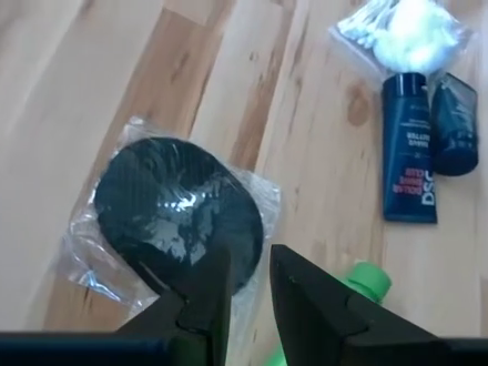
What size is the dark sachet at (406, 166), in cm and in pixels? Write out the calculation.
True span ≈ 10.3 cm
Edges: (400, 75), (410, 222)
Span in the image = √((410 - 400)² + (222 - 75)²) = 147 px
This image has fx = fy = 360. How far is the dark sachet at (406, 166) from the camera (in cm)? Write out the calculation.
Depth = focal length × true span / span in the image = 360 × 10.3 / 147 = 25.2 cm
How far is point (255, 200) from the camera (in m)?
0.21
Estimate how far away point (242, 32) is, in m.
0.25
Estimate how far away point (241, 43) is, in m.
0.24
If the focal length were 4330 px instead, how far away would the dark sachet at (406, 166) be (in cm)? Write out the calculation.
Depth = focal length × true span / span in the image = 4330 × 10.3 / 147 = 303.4 cm
